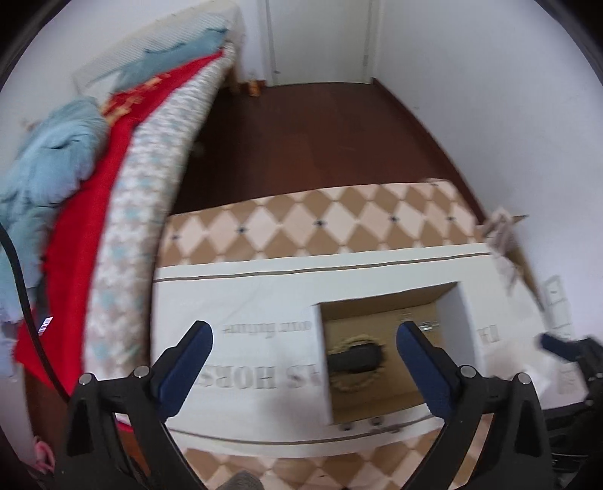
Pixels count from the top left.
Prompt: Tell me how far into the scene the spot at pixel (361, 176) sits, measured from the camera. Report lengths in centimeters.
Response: 101.9 cm

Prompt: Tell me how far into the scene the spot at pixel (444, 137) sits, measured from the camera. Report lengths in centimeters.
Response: 98.7 cm

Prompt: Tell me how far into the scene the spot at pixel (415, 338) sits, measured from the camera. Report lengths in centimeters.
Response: 9.0 cm

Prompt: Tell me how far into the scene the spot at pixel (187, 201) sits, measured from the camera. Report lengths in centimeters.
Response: 97.8 cm

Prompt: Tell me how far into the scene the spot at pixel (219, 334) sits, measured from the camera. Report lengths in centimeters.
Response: 27.4 cm

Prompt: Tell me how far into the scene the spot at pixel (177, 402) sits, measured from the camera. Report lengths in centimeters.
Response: 6.6 cm

